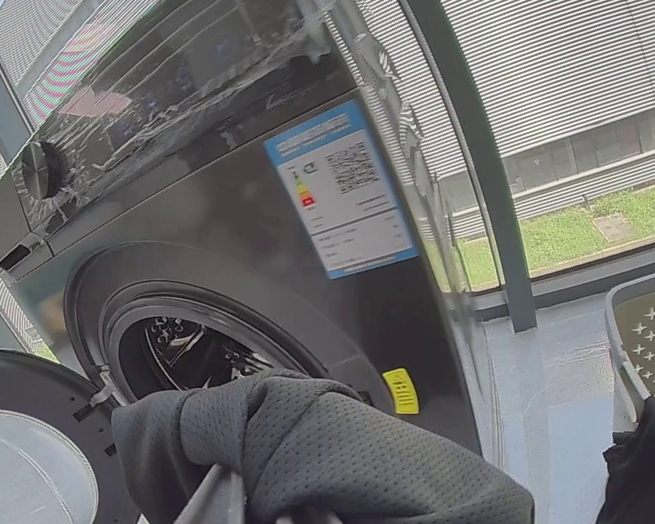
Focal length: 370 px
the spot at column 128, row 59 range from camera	22.8cm
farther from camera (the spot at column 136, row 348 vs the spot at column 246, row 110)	The spot at column 136, row 348
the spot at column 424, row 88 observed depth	84.9cm
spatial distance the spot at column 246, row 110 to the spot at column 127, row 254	19.9cm
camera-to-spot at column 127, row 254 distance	32.8cm
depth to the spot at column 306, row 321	30.9cm
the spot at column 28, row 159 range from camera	28.2cm
